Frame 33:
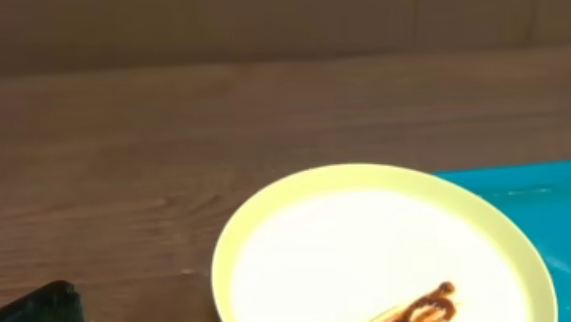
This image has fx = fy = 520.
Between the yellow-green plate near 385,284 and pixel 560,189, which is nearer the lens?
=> yellow-green plate near 385,284
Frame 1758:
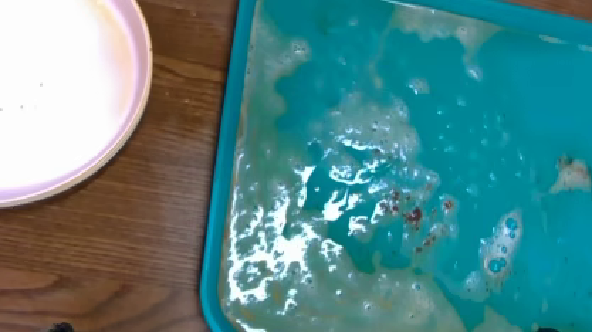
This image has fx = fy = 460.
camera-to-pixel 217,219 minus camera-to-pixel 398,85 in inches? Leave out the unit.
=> -2.5
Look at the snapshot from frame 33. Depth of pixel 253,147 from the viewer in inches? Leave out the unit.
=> 18.0
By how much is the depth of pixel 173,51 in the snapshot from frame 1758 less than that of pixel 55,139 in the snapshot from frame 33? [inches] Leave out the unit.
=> 6.2
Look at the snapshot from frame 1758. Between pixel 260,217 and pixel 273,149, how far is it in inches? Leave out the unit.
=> 2.0
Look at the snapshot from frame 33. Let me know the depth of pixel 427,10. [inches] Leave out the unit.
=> 22.8
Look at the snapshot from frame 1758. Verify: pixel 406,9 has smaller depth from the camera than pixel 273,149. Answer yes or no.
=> no
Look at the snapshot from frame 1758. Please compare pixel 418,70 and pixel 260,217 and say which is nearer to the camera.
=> pixel 260,217
